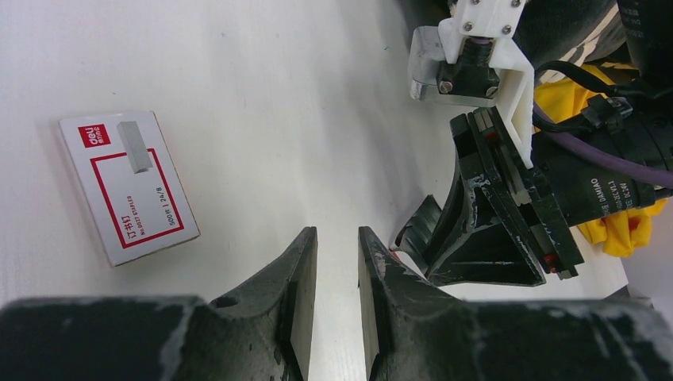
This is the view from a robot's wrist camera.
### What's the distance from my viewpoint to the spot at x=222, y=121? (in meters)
I'd estimate 0.205 meters.

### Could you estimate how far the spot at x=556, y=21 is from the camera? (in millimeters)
Looks like 260 millimeters.

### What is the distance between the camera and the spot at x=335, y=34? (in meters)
The depth is 0.289 meters.

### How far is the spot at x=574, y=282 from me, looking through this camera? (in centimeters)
I'd say 44.7 centimeters.

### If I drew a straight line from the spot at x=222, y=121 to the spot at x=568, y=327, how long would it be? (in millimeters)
Around 204 millimeters.

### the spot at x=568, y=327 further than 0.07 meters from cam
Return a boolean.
False

